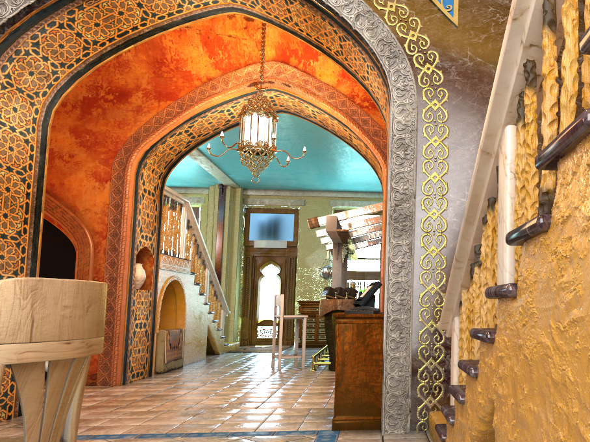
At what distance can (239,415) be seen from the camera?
5806mm

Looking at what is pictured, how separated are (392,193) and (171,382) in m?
5.14

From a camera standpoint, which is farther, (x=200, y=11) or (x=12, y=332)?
(x=200, y=11)

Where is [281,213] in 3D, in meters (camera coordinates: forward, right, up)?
(16.56, -0.35, 0.20)

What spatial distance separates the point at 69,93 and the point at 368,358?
6406mm

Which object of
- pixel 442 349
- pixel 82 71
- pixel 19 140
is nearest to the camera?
pixel 442 349

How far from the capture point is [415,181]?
16.2 ft

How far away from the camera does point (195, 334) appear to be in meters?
11.6

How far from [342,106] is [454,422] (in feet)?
20.1

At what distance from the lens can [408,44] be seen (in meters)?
5.24

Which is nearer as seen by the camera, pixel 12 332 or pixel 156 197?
pixel 12 332

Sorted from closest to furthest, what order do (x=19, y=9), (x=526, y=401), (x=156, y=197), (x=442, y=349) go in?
(x=526, y=401), (x=442, y=349), (x=19, y=9), (x=156, y=197)

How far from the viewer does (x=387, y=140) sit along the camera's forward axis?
19.3 feet

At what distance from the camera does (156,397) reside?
7.17m

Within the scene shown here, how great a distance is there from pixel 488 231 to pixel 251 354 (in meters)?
11.2

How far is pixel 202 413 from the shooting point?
5.96 metres

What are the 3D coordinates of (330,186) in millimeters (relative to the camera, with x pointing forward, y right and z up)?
(15739, 963, 948)

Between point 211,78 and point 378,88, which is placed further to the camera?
point 211,78

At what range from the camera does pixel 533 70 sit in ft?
6.90

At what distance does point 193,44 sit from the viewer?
870 cm

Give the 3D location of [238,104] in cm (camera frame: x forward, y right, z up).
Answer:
(913, -84, 178)

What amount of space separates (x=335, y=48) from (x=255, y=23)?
2632 mm

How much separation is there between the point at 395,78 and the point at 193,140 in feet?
17.0
